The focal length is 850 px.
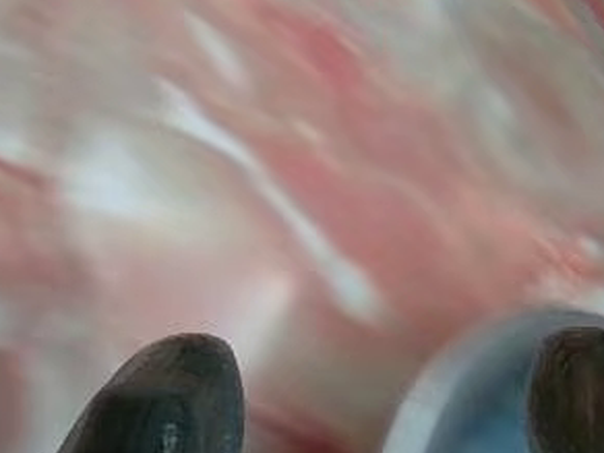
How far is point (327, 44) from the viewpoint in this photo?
26.1 centimetres

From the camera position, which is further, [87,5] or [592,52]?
[592,52]

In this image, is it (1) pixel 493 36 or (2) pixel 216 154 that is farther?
(1) pixel 493 36

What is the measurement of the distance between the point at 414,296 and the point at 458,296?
19 mm

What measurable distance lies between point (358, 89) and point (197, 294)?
4.25 inches

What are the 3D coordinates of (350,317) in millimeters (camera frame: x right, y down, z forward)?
(12, 22, 202)

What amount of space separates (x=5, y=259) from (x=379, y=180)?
0.387 ft

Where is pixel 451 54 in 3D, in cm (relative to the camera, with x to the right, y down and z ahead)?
(5.5, -6.2, 31.4)

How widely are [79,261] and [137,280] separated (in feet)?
0.040

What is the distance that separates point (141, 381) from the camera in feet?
0.275

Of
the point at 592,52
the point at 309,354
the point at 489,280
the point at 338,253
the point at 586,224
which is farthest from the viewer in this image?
the point at 592,52

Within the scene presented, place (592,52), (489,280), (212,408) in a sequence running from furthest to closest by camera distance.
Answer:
(592,52) > (489,280) > (212,408)

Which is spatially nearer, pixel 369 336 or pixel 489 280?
pixel 369 336

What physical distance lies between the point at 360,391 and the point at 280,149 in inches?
2.64

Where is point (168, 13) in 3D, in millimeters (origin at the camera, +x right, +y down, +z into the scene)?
(-34, -53, 219)

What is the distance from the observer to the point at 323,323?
195 mm

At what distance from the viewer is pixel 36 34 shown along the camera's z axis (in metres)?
0.187

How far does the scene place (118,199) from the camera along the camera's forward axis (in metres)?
0.176

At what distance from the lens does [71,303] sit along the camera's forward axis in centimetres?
15.5

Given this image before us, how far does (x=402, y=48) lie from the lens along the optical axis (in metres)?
0.291

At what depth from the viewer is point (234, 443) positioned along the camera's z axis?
4.29 inches

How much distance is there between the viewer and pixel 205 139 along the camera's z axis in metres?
0.203

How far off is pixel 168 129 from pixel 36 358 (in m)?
0.070
